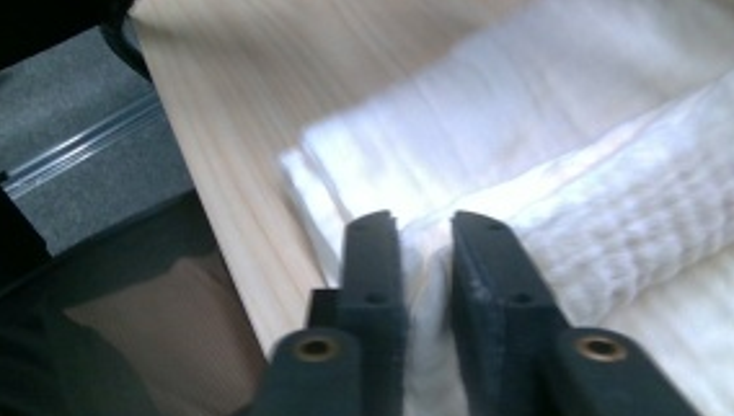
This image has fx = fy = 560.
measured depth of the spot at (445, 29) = 21.2 cm
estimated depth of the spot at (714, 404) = 12.0 cm
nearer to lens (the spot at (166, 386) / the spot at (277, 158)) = The spot at (277, 158)
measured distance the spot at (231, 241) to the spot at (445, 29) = 11.1 cm
